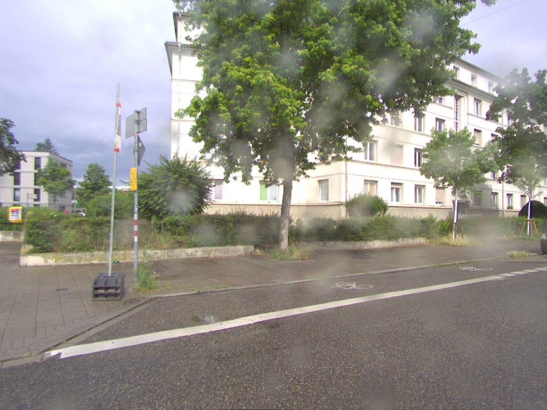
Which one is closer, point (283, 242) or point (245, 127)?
point (245, 127)

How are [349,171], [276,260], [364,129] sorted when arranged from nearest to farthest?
[364,129], [276,260], [349,171]

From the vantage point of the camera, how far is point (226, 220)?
11170 mm

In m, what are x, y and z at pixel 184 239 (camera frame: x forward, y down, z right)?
(10.61, 1.06, -2.85)

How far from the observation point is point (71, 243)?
869 cm

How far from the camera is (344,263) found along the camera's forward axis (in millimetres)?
10190

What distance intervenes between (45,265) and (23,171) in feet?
223

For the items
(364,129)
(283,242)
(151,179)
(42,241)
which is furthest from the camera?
(151,179)

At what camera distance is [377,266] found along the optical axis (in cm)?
955

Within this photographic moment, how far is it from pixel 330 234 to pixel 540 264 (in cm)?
660

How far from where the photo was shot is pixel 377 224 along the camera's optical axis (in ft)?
51.0

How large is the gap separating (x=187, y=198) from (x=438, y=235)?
510 inches

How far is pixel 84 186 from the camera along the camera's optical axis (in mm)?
45242

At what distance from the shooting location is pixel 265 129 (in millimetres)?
9169

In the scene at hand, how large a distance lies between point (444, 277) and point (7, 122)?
21.4m

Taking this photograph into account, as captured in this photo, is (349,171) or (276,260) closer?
(276,260)

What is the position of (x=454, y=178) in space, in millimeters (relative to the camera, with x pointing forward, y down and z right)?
(17540, -1276, 9108)

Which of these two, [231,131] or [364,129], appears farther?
[231,131]

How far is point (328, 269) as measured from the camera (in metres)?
9.07

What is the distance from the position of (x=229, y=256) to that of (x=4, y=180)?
70.4 metres

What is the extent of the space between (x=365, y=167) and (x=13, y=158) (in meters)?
23.2

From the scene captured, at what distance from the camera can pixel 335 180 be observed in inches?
969

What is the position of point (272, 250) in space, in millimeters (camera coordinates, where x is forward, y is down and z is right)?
(11090, 1447, -41)
